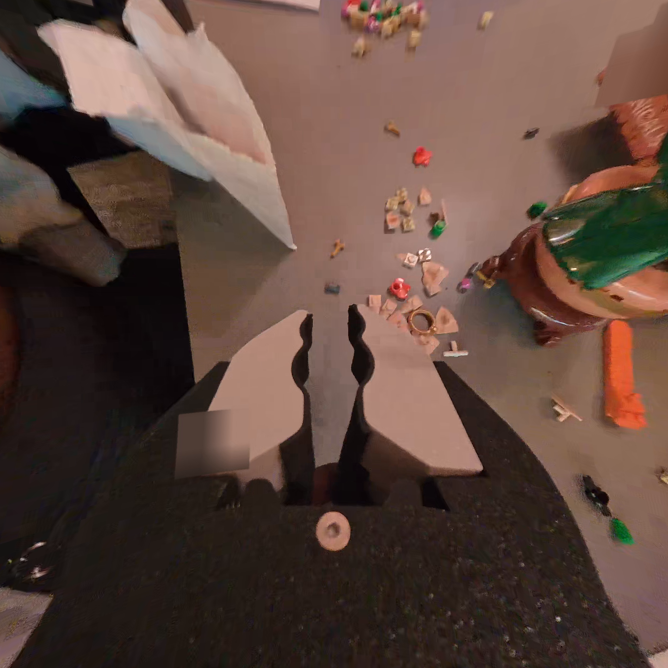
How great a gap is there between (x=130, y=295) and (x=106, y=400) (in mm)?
125

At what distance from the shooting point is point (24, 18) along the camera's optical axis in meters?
0.14

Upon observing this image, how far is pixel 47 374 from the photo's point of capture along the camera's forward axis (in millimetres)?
211

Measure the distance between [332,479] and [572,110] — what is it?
0.37m

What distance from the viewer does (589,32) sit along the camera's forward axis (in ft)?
0.93

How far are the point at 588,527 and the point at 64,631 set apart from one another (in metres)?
0.24

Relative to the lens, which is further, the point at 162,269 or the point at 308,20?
the point at 162,269

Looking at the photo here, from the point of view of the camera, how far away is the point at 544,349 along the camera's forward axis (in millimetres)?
198

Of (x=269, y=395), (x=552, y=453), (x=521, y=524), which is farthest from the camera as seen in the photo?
(x=552, y=453)

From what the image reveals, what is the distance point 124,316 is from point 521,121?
0.42 metres

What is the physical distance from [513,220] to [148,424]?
36.4 centimetres

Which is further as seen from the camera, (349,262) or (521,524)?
(349,262)

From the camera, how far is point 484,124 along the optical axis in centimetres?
24.3

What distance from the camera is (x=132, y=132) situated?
0.15m

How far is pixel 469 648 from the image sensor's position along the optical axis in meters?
0.04

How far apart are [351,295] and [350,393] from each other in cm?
6.6

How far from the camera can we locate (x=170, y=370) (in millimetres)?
298

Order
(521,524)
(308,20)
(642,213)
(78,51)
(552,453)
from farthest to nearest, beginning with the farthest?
1. (308,20)
2. (552,453)
3. (78,51)
4. (642,213)
5. (521,524)

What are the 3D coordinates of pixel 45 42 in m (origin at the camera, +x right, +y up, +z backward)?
(-0.141, 0.142, -0.140)

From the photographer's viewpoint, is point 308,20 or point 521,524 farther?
point 308,20

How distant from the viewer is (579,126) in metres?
0.25

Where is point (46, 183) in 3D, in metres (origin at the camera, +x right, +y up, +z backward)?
(-0.241, 0.127, -0.239)

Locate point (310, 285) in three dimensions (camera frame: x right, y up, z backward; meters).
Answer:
(-0.016, 0.033, -0.194)
